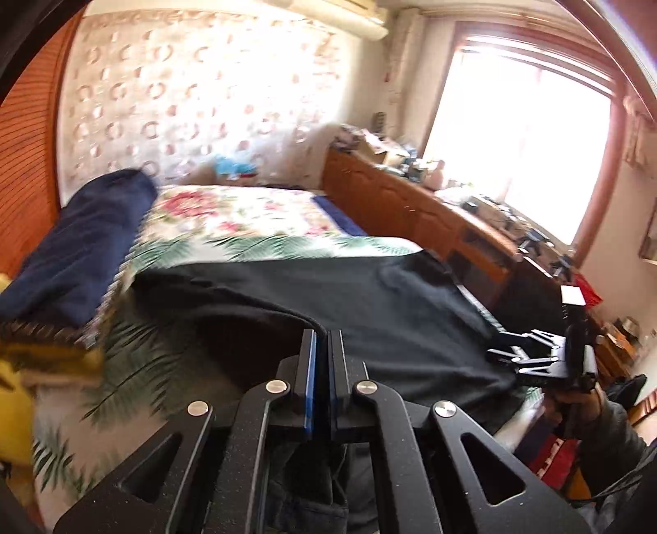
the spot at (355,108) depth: 190 cm
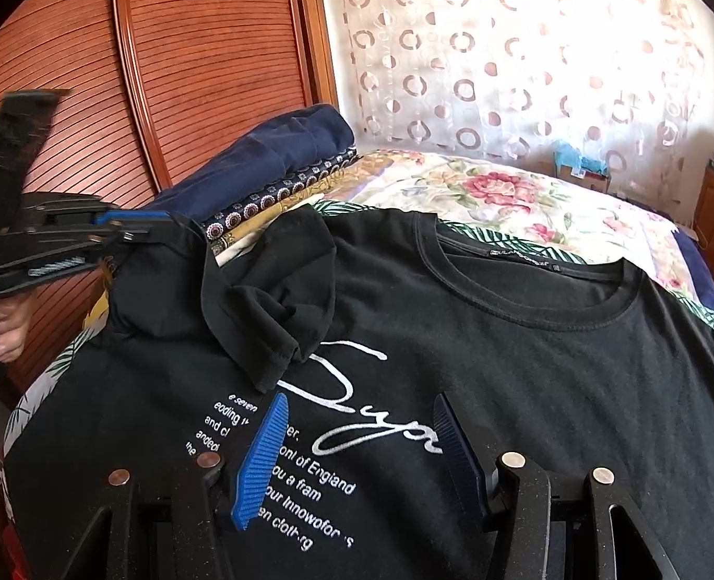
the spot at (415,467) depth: 13 cm
